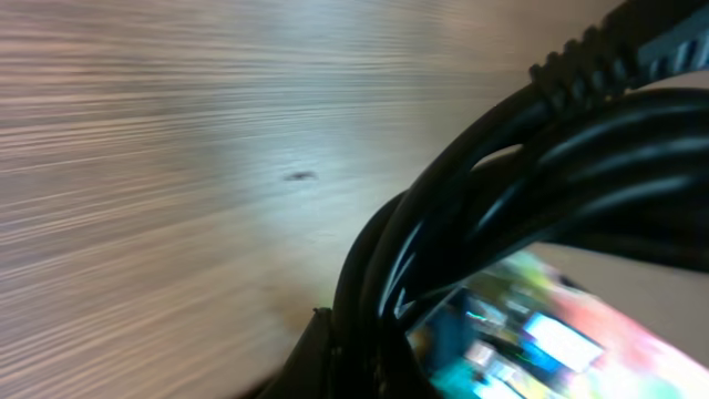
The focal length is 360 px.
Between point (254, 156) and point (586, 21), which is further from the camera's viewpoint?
point (586, 21)

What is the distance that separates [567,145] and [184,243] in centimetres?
19.8

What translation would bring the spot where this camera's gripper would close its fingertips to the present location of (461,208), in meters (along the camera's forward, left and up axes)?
(-0.008, -0.027, 0.032)

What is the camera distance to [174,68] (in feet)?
0.491

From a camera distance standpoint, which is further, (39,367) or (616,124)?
(39,367)

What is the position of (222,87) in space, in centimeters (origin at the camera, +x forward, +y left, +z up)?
(16.9, 6.3, 5.4)

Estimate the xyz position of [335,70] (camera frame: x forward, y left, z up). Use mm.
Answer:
(211, 12, 76)

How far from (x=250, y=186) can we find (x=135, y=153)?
7.0 centimetres

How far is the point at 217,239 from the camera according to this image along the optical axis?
225 millimetres

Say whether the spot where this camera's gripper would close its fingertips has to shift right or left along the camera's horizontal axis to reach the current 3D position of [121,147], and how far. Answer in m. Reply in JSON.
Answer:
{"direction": "left", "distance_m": 0.100}

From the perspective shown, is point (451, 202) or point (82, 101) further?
point (82, 101)

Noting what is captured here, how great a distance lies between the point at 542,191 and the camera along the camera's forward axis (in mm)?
85

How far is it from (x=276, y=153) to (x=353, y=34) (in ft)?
0.269

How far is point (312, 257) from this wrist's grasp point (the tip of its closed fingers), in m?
0.225

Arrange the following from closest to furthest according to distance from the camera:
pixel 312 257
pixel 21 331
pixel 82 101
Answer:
pixel 82 101
pixel 21 331
pixel 312 257

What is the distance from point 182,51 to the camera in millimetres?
148

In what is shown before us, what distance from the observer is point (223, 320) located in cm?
28.0

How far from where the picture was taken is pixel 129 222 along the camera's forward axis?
0.579ft

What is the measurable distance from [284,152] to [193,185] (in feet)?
0.186

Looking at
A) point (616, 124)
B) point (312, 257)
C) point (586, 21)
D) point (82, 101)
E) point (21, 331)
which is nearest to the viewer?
point (616, 124)

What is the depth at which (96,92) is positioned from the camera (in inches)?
5.34

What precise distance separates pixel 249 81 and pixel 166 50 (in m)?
0.041

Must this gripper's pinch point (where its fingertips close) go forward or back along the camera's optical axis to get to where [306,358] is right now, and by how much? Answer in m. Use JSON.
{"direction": "back", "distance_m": 0.029}

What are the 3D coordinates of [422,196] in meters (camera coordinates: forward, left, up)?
(0.085, -0.016, 0.001)

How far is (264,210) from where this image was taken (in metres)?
0.238

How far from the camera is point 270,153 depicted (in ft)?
0.703

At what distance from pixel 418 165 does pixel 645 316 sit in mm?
645
